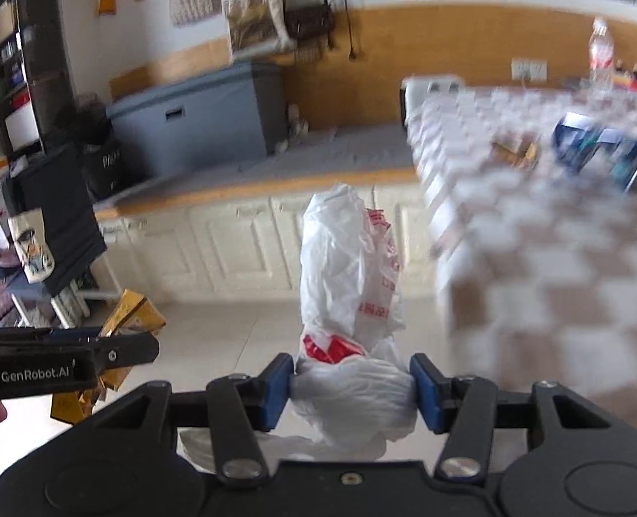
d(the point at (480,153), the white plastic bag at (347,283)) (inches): 13.2
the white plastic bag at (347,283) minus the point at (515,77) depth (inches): -46.3
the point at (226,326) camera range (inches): 55.5
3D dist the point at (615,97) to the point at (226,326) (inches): 57.8
